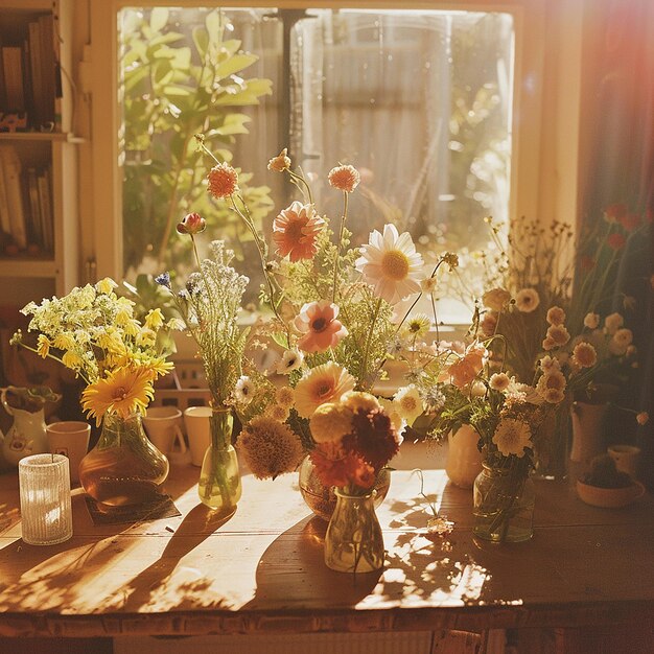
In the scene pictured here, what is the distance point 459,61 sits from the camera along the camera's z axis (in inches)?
92.0

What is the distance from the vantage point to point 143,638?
2049 millimetres

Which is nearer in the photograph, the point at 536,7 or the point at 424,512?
the point at 424,512

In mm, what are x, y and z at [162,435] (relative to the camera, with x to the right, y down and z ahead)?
(-379, 249, 2004)

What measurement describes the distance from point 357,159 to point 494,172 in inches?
15.2

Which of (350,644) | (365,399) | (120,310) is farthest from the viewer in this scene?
(350,644)

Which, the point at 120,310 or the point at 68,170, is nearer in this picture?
the point at 120,310

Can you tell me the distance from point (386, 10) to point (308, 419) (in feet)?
4.07

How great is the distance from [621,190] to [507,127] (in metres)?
0.45

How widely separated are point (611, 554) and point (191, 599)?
30.1 inches

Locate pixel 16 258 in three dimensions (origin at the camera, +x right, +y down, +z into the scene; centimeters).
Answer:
(-76, -17, 214)

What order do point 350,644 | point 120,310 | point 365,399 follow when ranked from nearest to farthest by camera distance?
point 365,399
point 120,310
point 350,644

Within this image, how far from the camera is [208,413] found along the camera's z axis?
80.3 inches

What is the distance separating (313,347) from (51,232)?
1.03 m

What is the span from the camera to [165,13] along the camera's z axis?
2.28m

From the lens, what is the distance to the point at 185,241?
94.0 inches

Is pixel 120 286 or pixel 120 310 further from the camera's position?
pixel 120 286

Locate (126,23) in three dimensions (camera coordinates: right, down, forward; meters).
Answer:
(-0.52, -0.80, 2.28)

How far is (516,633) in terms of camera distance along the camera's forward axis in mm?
2092

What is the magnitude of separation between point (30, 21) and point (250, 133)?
60cm

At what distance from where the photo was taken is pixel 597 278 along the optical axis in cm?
206

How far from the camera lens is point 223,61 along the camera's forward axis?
228cm

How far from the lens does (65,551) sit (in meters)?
1.57
